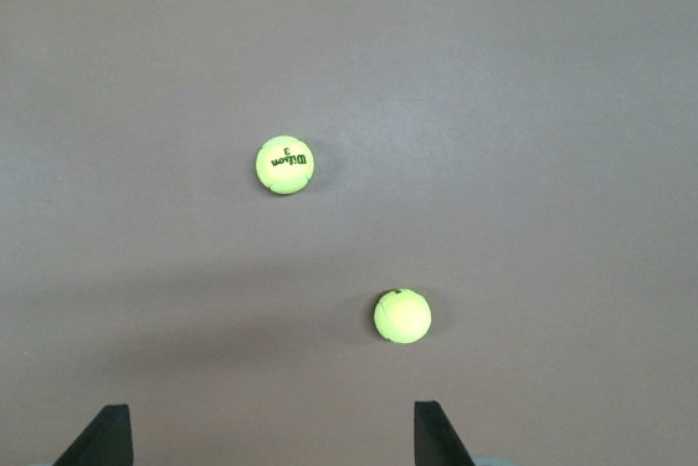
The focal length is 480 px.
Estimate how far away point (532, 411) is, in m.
0.640
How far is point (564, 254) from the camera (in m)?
0.617
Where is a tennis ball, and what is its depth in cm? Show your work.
Position in the image: (283, 164)
Opposite edges: (261, 148), (308, 180)
Size in the image = sqrt((308 - 261)^2 + (180 - 148)^2) = 57 px
Actual size ≈ 6.6 cm
Distance from the camera = focal length * actual size / size in the image = 480 * 6.6 / 57 = 55.6 cm
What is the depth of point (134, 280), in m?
0.624
